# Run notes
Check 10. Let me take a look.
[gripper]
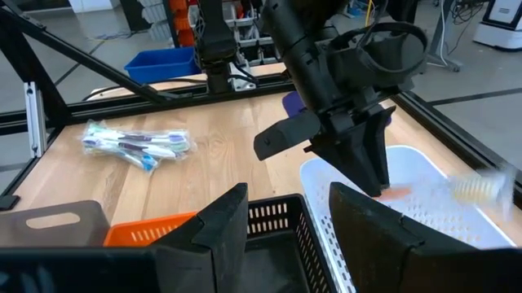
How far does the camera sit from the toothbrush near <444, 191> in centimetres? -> 27.1
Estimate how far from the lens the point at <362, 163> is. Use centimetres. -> 23.1
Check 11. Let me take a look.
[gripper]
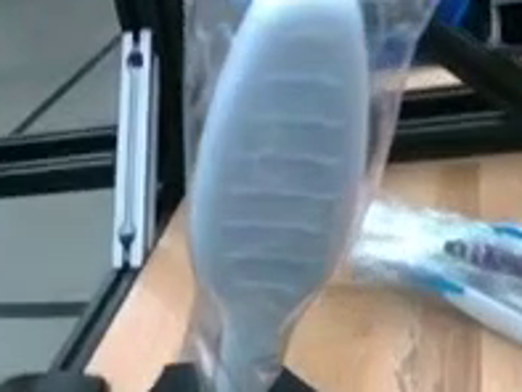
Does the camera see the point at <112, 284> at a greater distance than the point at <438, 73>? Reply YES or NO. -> NO.
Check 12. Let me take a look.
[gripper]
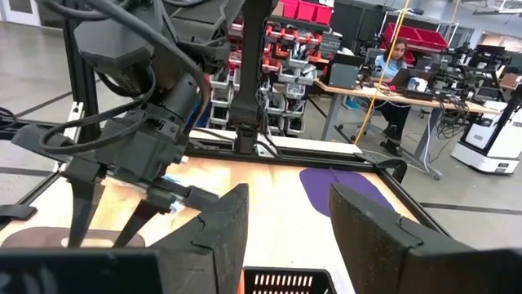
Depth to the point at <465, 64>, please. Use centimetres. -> 335.7
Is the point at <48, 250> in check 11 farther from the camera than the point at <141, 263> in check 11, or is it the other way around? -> point at <48, 250> in check 11
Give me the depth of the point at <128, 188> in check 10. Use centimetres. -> 41.5
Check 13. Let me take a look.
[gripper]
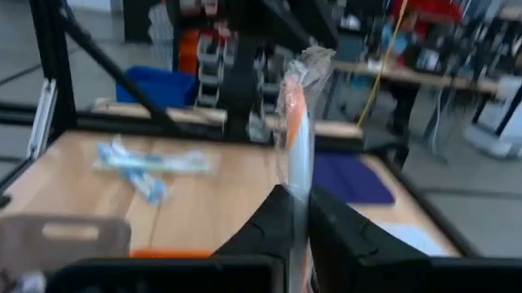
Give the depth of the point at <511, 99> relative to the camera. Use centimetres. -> 283.4
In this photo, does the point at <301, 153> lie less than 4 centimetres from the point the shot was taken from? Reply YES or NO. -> NO.
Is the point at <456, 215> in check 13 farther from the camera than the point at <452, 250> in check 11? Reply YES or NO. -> YES.
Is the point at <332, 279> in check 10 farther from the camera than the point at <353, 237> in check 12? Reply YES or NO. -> YES.
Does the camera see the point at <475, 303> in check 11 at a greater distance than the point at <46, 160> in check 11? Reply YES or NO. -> NO.
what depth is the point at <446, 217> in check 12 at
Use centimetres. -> 208.0
